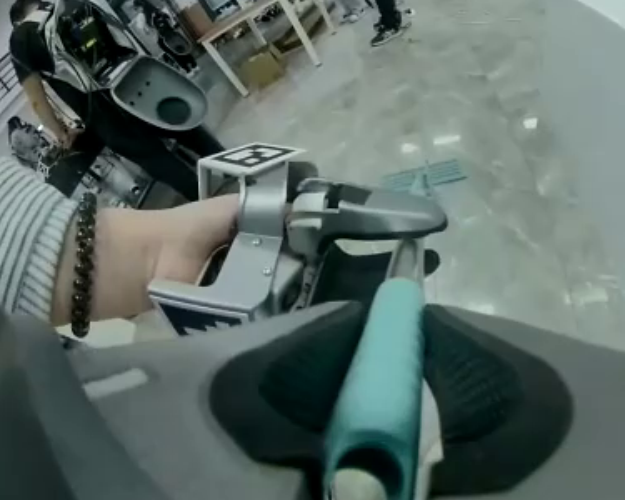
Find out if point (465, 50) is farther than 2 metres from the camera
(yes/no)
no
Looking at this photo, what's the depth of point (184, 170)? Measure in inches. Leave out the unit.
52
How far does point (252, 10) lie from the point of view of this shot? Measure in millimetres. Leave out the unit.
1583
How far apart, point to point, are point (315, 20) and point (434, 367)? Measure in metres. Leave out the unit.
3.78
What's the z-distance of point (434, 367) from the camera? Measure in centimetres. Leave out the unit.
10
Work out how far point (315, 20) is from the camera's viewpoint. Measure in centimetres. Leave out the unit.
247
